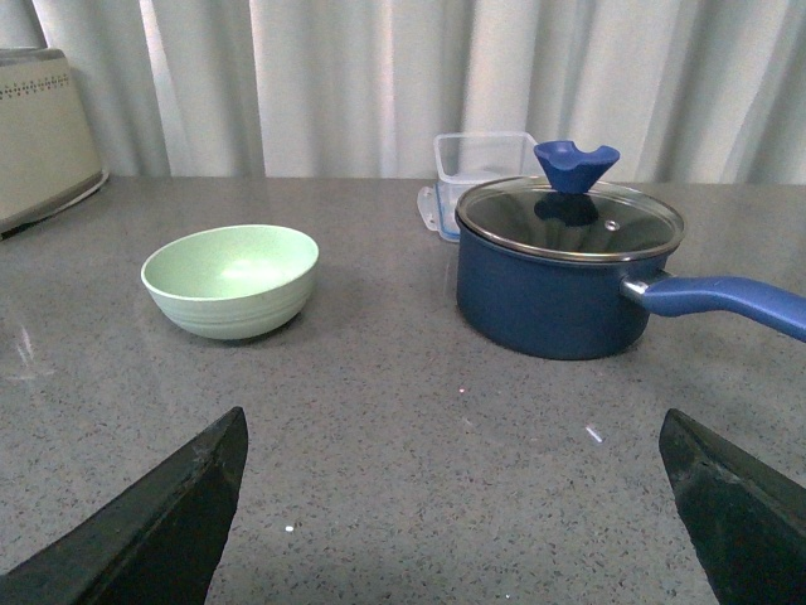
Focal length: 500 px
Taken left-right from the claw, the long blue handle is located 170 mm to the right.
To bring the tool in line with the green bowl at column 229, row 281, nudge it left.
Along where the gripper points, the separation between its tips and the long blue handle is 170 mm.
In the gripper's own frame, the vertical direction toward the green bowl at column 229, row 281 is down.
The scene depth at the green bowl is 447 mm.
